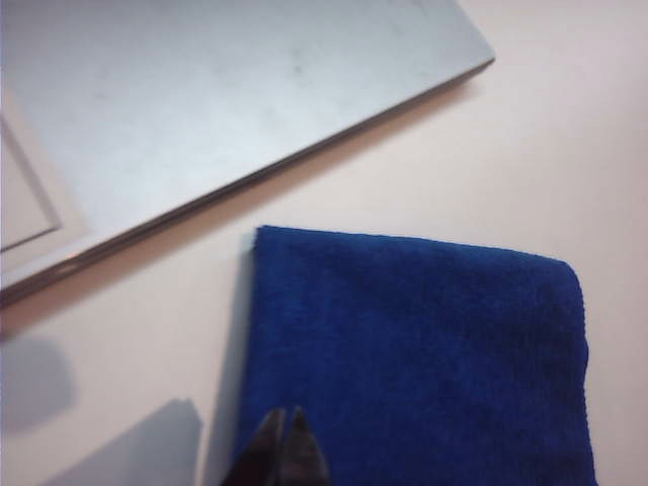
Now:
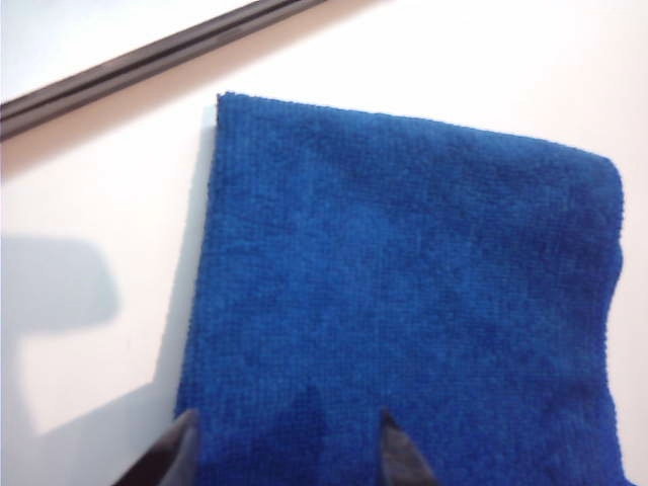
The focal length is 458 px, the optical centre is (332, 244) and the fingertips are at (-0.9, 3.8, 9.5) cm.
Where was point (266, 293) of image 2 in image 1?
[297, 390]
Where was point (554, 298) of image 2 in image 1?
[537, 381]
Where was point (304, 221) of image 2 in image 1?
[324, 327]
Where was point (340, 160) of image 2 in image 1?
[350, 275]
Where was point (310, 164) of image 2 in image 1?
[326, 280]
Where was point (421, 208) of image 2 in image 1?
[418, 310]
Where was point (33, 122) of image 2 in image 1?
[108, 253]
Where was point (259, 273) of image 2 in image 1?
[292, 374]
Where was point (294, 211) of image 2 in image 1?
[315, 319]
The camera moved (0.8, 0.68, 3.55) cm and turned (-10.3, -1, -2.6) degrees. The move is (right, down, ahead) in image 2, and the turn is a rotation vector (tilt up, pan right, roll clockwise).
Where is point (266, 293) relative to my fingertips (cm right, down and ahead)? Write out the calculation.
In image 1: (297, 390)
Lens distortion: small
Without the rotation = (297, 390) rotated by (10.3, 1, 2.6) degrees = (302, 302)
Parallax in x = 302 - 266 = 36 px
Pixels from centre = 302 - 332 = -30 px
Depth = (focal length × move right - pixels from centre × move ahead) / parallax = (458 × 0.8 - (-30) × 3.55) / 36 = (366.4 - (-106.5)) / 36 = 472.9 / 36 = 13.1 cm
Right of the camera = (x - centre x) × depth / focal length = (266 - 332) × 13.1 / 458 = -1.9 cm
Down from the camera = (y - centre y) × depth / focal length = (293 - 244) × 13.1 / 458 = 1.4 cm
Offset = (right, down, depth) - fingertips = (-1.9, 1.4, 13.1) - (-0.9, 3.8, 9.5) = (-1.0, -2.4, 3.6) cm
Between the fingers? no
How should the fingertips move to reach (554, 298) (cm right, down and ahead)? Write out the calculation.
In image 1: (537, 381)
Lens distortion: small
Without the rotation = (537, 381) rotated by (10.3, 1, 2.6) degrees = (534, 305)
Parallax in x = 534 - 554 = -20 px
Pixels from centre = 534 - 332 = 202 px
Depth = (focal length × move right - pixels from centre × move ahead) / parallax = (458 × 0.8 - 202 × 3.55) / (-20) = (366.4 - 717.1) / (-20) = -350.7 / (-20) = 17.5 cm
Right of the camera = (x - centre x) × depth / focal length = (554 - 332) × 17.5 / 458 = 8.5 cm
Down from the camera = (y - centre y) × depth / focal length = (298 - 244) × 17.5 / 458 = 2.1 cm
Offset = (right, down, depth) - fingertips = (8.5, 2.1, 17.5) - (-0.9, 3.8, 9.5) = (9.4, -1.7, 8.0) cm
Between the fingers? no
